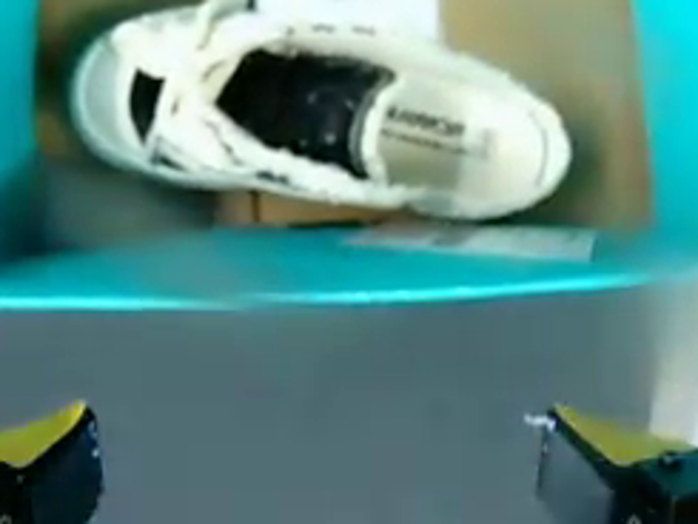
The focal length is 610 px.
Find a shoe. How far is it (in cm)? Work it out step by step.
Location: (215, 95)
Edge pixels: (311, 198), (333, 23)
Span in pixels = sqrt((333 - 311)**2 + (198 - 23)**2) = 176 px
True span ~ 8.0 cm
Distance from the camera = focal length * true span / span in pixels = 610 * 8.0 / 176 = 27.7 cm
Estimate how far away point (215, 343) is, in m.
0.349
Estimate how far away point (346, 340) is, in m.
0.349
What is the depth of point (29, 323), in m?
0.348
